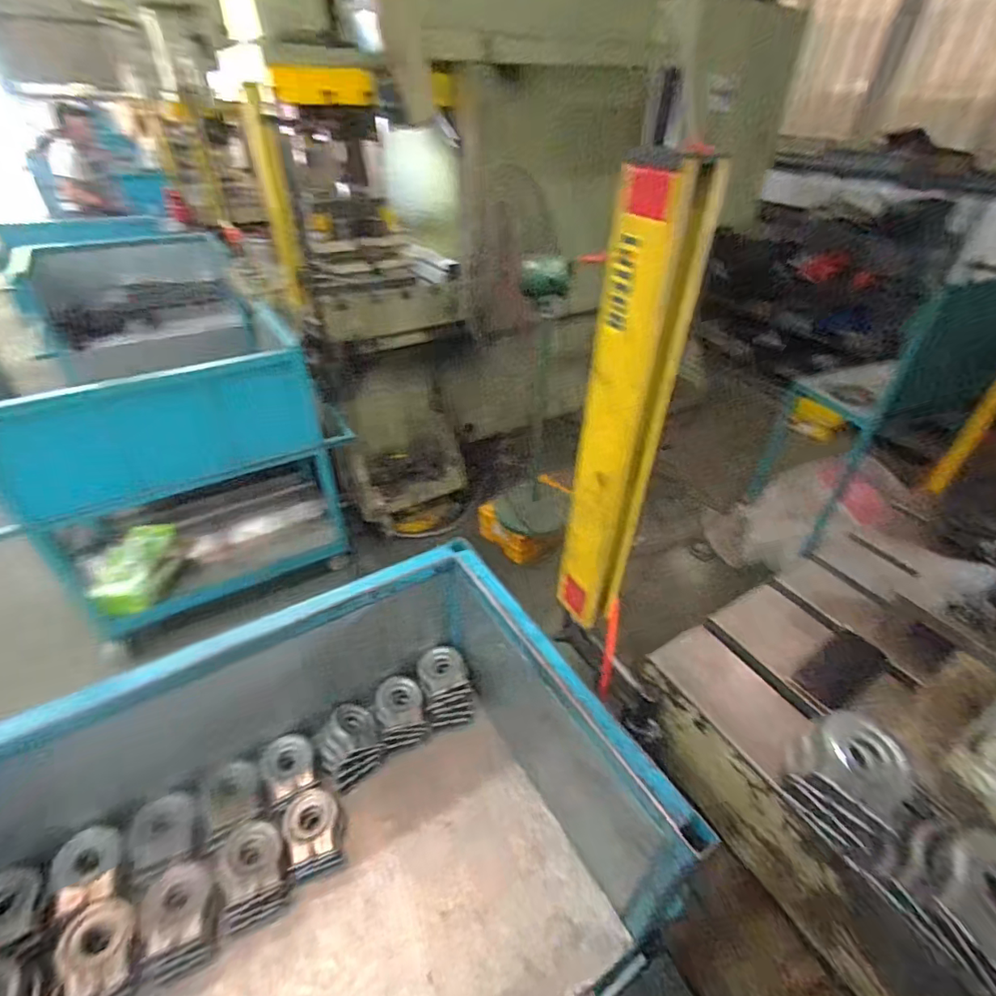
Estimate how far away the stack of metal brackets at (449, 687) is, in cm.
112.8
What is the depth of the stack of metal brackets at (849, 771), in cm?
59.2
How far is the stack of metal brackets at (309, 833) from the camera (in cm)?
91.8
